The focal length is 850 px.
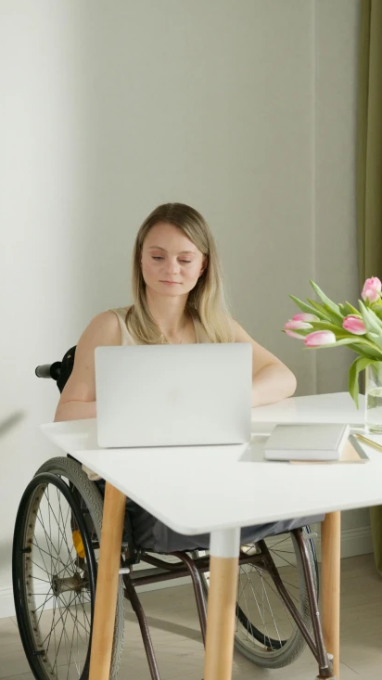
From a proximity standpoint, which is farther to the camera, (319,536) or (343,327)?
(319,536)

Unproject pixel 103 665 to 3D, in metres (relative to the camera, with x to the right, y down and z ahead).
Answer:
(-0.17, 0.63, 1.68)

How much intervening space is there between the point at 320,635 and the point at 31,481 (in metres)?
0.74

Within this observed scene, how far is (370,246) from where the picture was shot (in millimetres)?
2834

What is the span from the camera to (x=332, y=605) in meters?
1.94

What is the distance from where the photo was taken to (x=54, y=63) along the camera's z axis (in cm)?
254

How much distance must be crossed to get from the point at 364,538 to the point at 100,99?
1.78 m

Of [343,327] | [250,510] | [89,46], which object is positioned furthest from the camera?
[89,46]

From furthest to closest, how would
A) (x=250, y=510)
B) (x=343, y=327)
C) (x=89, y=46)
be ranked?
(x=89, y=46) → (x=343, y=327) → (x=250, y=510)

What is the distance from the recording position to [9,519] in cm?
261

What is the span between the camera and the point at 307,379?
3.03 metres

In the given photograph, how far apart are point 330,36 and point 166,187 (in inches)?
31.5

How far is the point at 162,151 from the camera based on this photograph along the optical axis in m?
2.72

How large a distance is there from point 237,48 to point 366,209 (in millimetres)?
680

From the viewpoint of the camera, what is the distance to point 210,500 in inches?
51.0

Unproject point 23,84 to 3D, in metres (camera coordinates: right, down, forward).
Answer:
(-0.49, -0.75, 2.50)

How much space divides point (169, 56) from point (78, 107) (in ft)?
1.15

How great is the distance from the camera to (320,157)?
9.71 ft

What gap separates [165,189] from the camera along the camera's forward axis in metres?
2.74

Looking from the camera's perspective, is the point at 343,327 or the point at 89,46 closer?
the point at 343,327

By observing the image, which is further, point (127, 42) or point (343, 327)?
point (127, 42)

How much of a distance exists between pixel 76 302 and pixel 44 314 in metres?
0.11

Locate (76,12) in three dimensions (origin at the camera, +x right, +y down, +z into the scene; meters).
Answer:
(-0.34, -0.99, 2.56)
